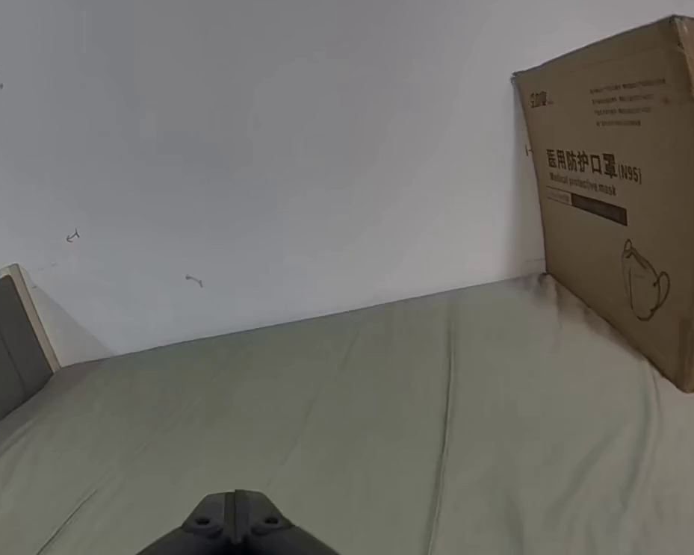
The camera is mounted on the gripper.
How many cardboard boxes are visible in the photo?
There is one cardboard box visible.
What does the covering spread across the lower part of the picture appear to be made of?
It appears to be made of fabric.
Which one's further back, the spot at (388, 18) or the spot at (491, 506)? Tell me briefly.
The spot at (388, 18), I'd say.
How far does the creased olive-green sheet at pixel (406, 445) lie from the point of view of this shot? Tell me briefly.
Roughly 539 millimetres from the viewpoint.
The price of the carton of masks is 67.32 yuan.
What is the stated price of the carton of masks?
The stated price of the carton of masks is 67.32 yuan.
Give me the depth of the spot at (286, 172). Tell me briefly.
About 1014 millimetres.
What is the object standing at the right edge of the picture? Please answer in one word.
Box
